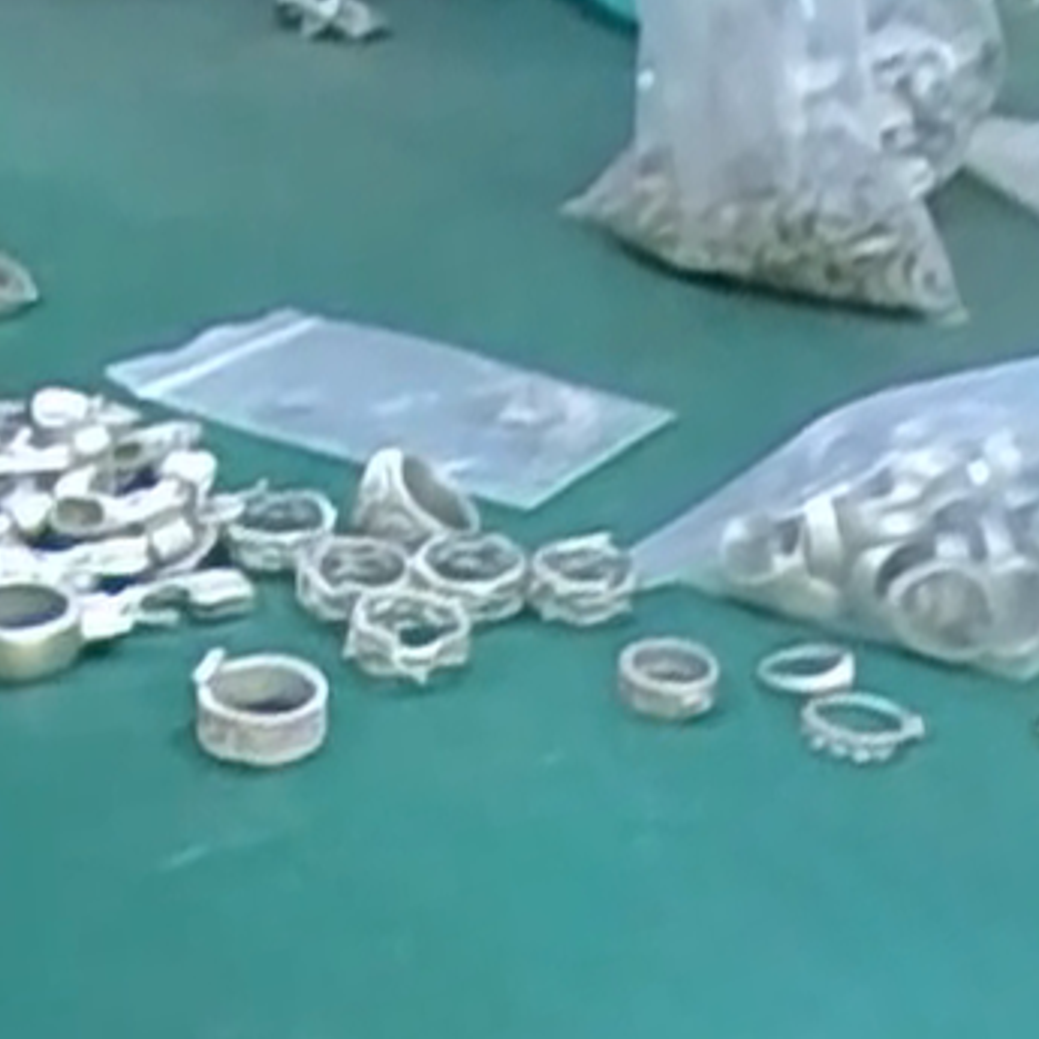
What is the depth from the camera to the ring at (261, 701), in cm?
44.6
